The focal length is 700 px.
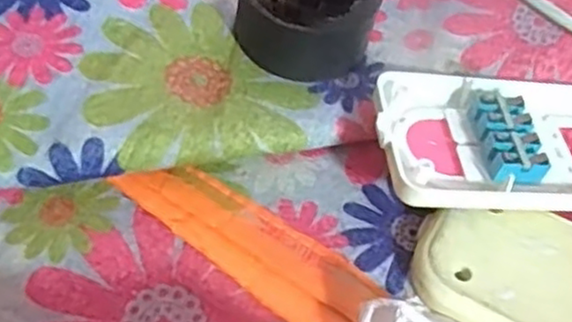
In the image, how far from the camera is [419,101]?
0.918ft

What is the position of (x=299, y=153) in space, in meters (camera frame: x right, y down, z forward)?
(0.005, -0.003, 0.284)

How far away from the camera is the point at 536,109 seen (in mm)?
292

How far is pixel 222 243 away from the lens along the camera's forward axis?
260mm

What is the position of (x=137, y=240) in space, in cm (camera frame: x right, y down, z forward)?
(-5.6, 3.0, 26.4)

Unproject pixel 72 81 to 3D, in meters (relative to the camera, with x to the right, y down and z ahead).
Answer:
(-0.080, -0.030, 0.261)

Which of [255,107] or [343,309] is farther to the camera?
[255,107]

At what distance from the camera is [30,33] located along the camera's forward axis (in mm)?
273

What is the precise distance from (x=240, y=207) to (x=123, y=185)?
0.048 m

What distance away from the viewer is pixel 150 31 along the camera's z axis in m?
0.286

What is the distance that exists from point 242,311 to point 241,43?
0.112m

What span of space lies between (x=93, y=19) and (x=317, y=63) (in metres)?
0.092

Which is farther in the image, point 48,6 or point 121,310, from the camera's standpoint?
point 48,6

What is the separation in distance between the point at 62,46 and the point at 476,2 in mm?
178

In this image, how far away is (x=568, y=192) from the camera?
0.876 feet

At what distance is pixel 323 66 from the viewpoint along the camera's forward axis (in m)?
0.285

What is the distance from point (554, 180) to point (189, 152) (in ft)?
0.464

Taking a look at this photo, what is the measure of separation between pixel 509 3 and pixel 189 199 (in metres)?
0.166

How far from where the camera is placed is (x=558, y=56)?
0.298 metres

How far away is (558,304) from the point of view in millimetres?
234
